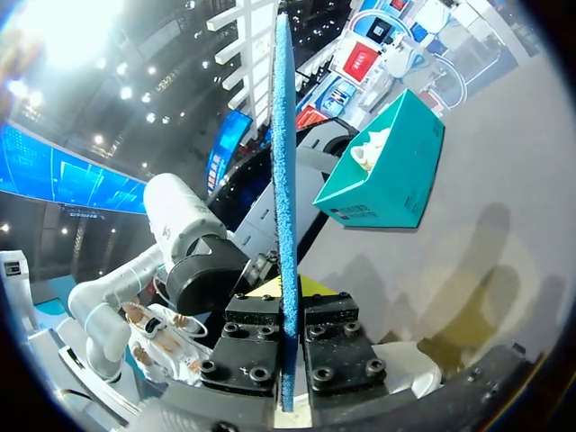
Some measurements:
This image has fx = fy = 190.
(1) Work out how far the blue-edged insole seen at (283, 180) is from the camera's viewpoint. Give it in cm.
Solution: Approximately 7 cm.
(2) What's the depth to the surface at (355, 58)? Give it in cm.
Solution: The surface at (355, 58) sits about 496 cm away.
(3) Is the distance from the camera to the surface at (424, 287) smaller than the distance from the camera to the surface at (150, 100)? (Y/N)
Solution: Y
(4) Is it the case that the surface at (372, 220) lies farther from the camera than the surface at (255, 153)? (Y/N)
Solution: N
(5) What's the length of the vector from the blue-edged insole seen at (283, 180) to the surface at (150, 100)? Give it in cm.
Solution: They're about 576 cm apart.
